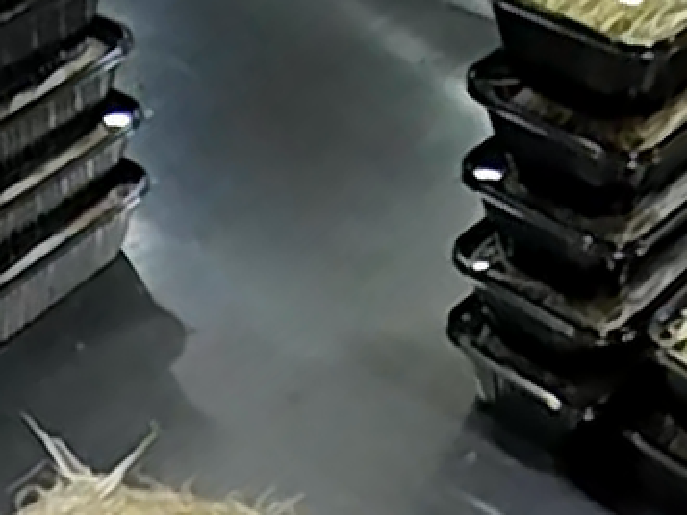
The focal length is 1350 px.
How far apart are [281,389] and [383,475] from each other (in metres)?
0.099

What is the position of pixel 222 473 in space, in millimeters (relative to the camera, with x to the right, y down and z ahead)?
(-74, 132, 833)

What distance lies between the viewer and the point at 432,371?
2.963ft

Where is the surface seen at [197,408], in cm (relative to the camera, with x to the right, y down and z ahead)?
(-9.5, 9.8, 88.1)

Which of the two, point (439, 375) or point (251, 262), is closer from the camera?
point (439, 375)

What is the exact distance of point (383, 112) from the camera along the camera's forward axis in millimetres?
1164

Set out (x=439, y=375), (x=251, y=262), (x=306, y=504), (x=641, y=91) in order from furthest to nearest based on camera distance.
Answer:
1. (x=251, y=262)
2. (x=439, y=375)
3. (x=306, y=504)
4. (x=641, y=91)

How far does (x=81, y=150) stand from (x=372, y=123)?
1.010ft

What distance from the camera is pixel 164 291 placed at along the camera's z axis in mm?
972

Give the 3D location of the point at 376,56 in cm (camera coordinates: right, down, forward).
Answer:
(3.1, -19.0, 126.8)

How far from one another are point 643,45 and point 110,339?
0.444 m

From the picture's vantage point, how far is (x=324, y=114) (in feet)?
3.754

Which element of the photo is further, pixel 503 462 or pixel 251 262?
pixel 251 262

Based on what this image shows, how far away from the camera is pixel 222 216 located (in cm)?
102.7

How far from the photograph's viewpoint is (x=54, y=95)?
34.09 inches

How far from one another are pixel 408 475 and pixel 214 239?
0.856 ft

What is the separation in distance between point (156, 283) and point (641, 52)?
444mm

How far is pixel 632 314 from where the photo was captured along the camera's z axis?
77.8 centimetres

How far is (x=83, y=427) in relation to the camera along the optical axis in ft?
2.825

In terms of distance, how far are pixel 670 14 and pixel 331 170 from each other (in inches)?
17.25

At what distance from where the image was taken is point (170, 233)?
39.71 inches

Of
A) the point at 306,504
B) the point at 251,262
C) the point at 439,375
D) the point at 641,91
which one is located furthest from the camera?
the point at 251,262
